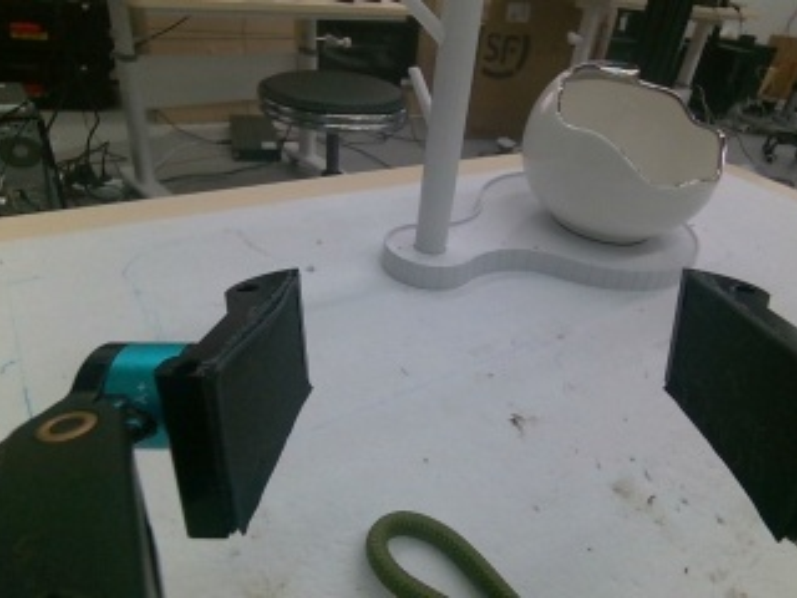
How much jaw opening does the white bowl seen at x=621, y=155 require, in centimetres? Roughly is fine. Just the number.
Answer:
12
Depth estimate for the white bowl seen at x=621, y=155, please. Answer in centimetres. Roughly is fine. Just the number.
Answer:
32
